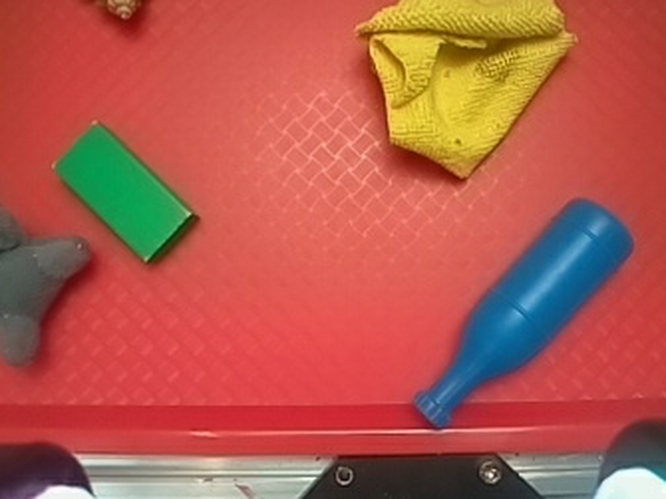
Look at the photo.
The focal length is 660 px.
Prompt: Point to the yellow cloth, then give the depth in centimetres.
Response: <464, 66>, 28.0 cm

